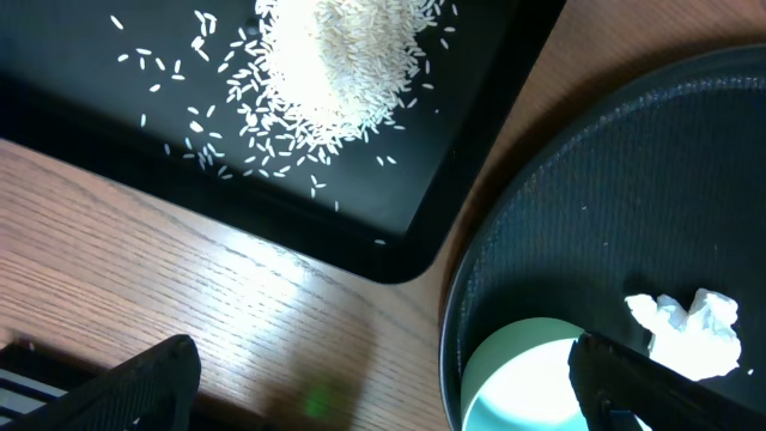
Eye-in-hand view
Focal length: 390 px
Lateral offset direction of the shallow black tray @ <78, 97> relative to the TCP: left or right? Looks like left.
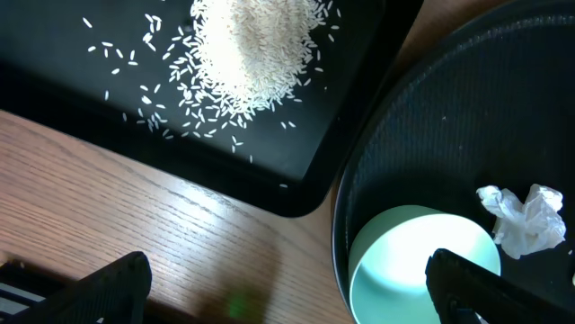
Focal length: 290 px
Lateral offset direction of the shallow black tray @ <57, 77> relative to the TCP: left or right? Looks like left.
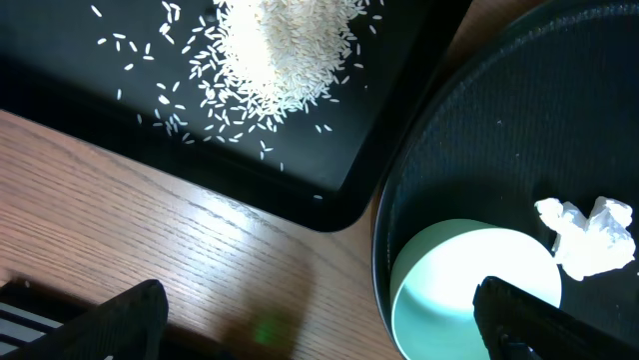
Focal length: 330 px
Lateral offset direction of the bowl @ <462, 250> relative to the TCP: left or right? Looks like right.
